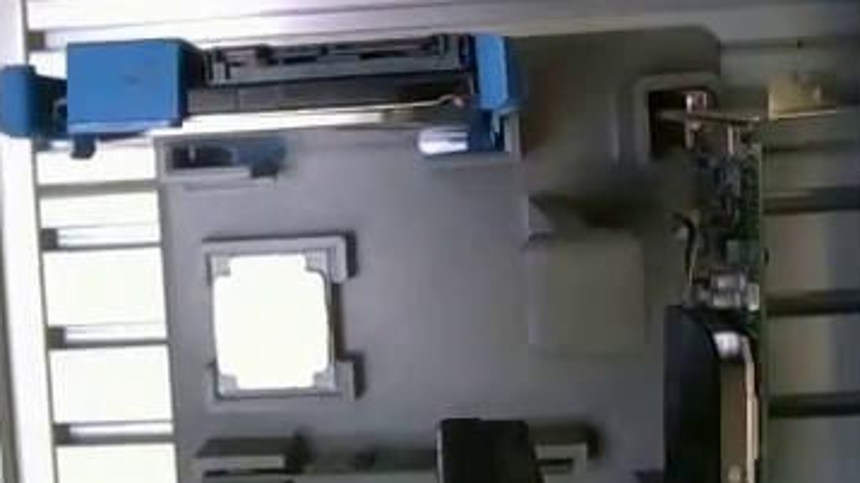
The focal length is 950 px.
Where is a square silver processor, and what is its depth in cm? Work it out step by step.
Position in the image: (272, 284)
Opposite edges: (275, 241), (283, 394)
Span in the image = √((283 − 275)² + (394 − 241)²) = 153 px
True span ≈ 5.8 cm
Distance from the camera = focal length × true span / span in the image = 950 × 5.8 / 153 = 36.0 cm
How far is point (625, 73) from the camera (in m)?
0.357
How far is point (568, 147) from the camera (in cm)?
35.8
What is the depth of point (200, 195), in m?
0.369
